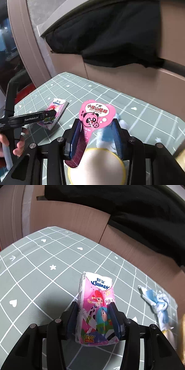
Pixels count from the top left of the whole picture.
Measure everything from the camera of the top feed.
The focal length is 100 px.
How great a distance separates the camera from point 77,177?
119mm

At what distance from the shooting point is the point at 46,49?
2.203 feet

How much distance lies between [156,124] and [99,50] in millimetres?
246

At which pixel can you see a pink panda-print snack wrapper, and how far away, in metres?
[96,114], 0.115 metres

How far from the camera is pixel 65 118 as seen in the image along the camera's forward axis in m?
0.261

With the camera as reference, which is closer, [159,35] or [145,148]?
[145,148]

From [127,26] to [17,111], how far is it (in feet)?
1.661

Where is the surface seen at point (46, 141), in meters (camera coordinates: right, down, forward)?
(-0.126, 0.128, 0.209)

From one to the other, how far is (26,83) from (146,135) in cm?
133.3

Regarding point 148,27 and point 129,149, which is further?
point 148,27

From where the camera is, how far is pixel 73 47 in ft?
1.147

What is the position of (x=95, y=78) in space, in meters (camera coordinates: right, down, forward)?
(0.012, -0.059, 0.392)

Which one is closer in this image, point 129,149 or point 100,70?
point 129,149

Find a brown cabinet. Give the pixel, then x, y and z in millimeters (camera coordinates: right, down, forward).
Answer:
(143, 87), at (137, -14, 233)

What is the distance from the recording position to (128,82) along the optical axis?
267 millimetres

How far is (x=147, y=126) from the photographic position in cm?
18.6

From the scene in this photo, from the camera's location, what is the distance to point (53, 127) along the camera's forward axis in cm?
24.2

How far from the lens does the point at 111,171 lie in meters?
0.120

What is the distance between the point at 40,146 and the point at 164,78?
0.818ft
